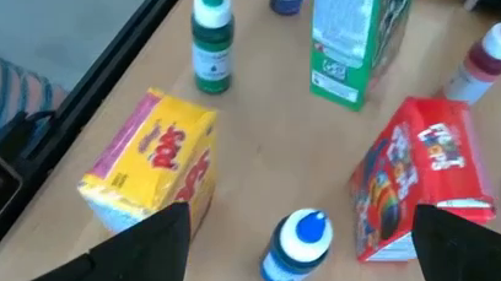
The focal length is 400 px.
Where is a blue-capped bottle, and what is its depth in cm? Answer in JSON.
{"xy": [299, 247], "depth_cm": 21.7}
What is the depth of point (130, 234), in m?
0.083
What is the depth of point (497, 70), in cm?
32.8
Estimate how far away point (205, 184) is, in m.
0.272
